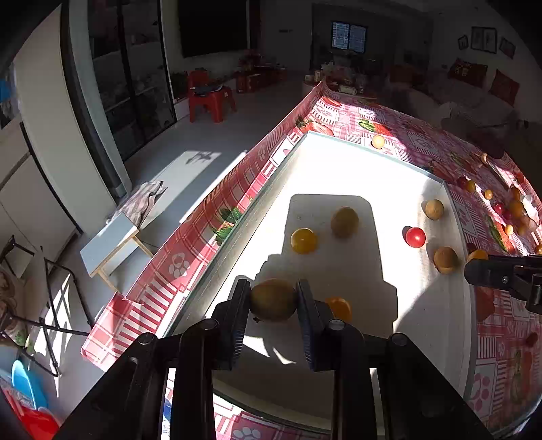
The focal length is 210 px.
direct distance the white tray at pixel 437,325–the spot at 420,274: 5.2 cm
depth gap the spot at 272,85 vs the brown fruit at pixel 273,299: 278.3 cm
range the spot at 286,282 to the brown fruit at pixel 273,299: 1.3 cm
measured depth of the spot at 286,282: 11.4 cm
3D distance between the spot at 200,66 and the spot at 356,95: 189.5 cm
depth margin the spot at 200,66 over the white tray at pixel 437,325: 173.8 cm
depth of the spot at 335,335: 7.1 cm
